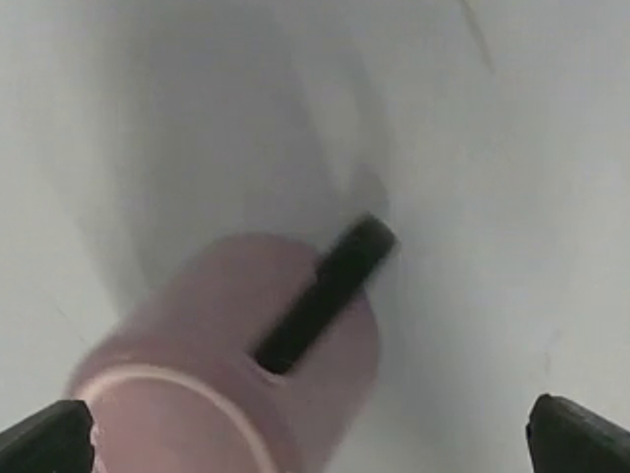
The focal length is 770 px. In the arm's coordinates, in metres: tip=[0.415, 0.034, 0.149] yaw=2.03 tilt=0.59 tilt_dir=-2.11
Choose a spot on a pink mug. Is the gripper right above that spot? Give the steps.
Pink mug: pixel (231, 385)
Going straight down, the gripper lands at: (448, 228)
Gap right in the picture ≈ -0.042 m
Gap up in the picture ≈ -0.026 m
Picture right, in the arm's axes = (cos(yaw), sin(yaw)) = (cos(2.03), sin(2.03)) = (-0.443, 0.896)
Picture up, in the arm's axes = (-sin(yaw), cos(yaw)) = (-0.896, -0.443)
Move = gap right × picture right + gap up × picture up = -0.042 × (-0.443, 0.896) + (-0.026) × (-0.896, -0.443) = (0.042, -0.026) m
Goal = tip + move = (0.415, 0.034) + (0.042, -0.026) = (0.457, 0.008) m
Length of the move = √(0.042² + (-0.026)²) = 0.049 m
Lined up (within 0.02 m)? 0.049 ≥ 0.02, so no
